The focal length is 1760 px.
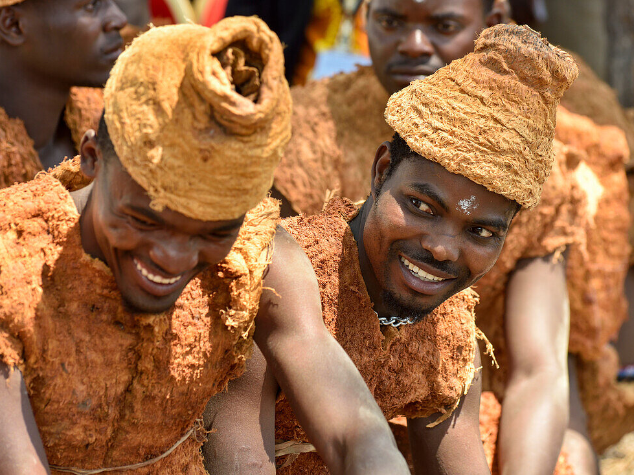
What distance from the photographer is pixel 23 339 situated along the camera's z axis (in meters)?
3.39

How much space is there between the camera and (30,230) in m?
3.47

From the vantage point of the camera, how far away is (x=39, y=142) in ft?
17.7

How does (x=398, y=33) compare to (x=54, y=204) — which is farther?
(x=398, y=33)

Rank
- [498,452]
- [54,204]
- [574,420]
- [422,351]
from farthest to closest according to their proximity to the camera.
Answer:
[574,420], [498,452], [422,351], [54,204]

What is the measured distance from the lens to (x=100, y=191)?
3.32 meters

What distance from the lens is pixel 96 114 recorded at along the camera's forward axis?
5728 mm

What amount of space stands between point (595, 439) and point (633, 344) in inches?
23.1

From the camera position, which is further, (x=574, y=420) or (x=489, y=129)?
(x=574, y=420)

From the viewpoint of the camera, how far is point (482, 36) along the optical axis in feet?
13.6

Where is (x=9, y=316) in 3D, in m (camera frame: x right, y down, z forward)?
(-0.58, 0.15, 3.32)

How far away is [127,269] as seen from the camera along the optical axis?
3390 mm

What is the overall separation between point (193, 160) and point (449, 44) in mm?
3011

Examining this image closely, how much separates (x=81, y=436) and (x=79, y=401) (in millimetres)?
80

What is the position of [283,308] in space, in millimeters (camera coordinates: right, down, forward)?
(-73, 154, 3809)

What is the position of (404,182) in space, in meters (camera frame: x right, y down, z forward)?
(0.21, -0.13, 4.15)

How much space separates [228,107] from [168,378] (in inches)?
38.3

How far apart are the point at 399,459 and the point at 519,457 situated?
1.61m

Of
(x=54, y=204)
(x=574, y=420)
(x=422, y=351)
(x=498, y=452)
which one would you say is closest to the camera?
(x=54, y=204)

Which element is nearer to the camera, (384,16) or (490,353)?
(490,353)

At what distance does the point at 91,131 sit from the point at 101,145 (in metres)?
0.12

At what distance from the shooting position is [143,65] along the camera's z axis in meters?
3.08

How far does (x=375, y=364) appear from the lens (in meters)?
4.33
